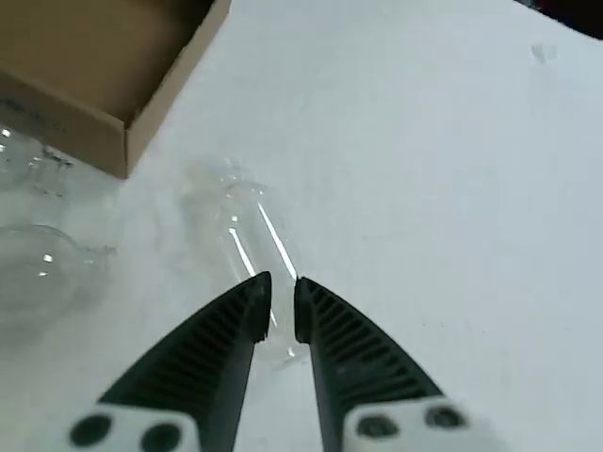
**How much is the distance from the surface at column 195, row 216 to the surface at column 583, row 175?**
34.4 cm

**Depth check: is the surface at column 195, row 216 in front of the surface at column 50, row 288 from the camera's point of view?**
No

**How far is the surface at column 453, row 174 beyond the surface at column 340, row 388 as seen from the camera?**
24.1 cm

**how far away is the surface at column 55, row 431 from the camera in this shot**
6.9 cm

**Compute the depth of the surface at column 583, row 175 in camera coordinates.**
38.4 cm

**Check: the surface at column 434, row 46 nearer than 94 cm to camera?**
Yes

